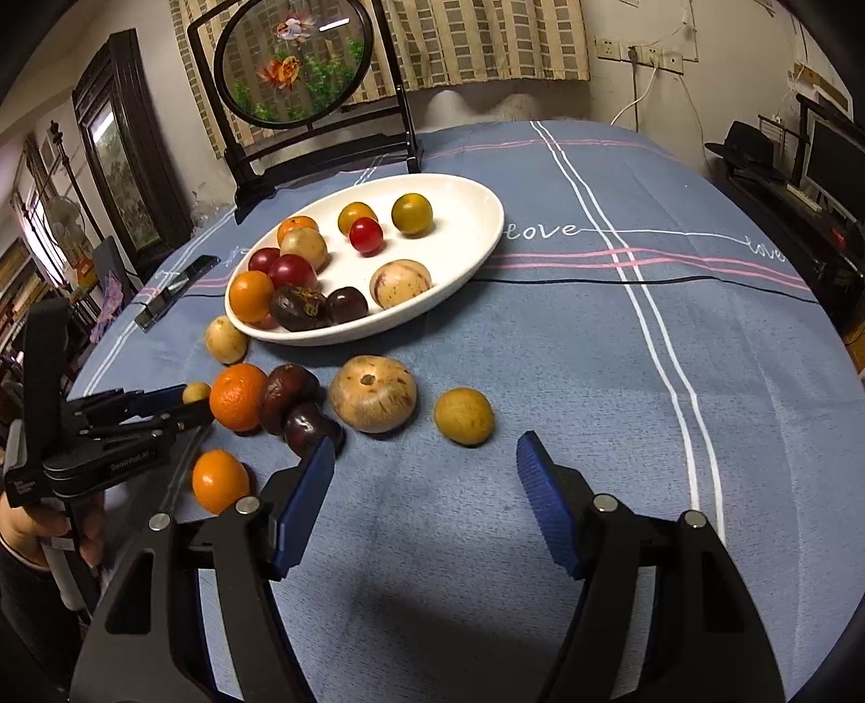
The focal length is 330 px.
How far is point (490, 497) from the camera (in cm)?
13.5
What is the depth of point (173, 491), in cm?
16.5
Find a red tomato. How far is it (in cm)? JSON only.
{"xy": [365, 235], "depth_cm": 27.0}
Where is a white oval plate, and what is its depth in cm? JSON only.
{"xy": [464, 235], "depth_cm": 27.0}
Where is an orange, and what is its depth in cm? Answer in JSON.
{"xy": [235, 393], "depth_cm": 17.1}
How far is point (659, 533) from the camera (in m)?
0.061
